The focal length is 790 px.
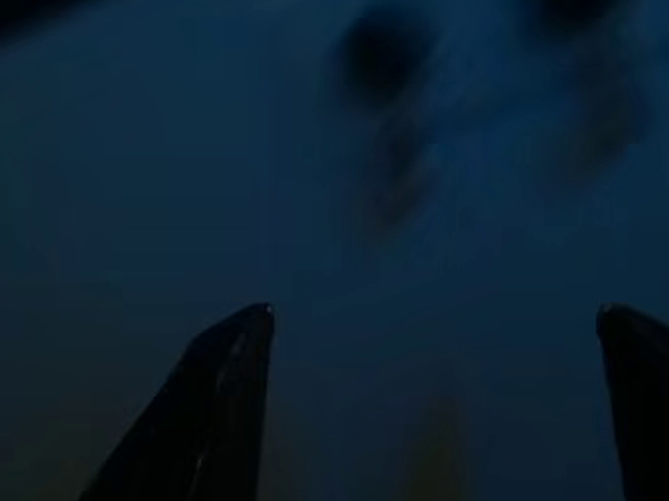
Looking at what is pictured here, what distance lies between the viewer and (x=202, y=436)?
8.1 cm

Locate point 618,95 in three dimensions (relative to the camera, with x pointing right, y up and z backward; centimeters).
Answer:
(6.5, 3.6, -17.8)

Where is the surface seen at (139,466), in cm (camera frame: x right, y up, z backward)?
(-1.9, -2.1, -7.9)

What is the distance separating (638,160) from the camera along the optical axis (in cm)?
17.7

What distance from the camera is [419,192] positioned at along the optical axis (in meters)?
0.195

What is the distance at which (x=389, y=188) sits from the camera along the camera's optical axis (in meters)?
0.197

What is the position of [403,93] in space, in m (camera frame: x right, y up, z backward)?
(0.017, 0.039, -0.196)

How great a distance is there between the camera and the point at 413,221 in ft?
0.638

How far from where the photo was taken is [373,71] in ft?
0.653

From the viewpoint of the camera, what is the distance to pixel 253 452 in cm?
9.8

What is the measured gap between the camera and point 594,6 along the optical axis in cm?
17.9

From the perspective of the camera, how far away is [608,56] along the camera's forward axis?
0.179 metres
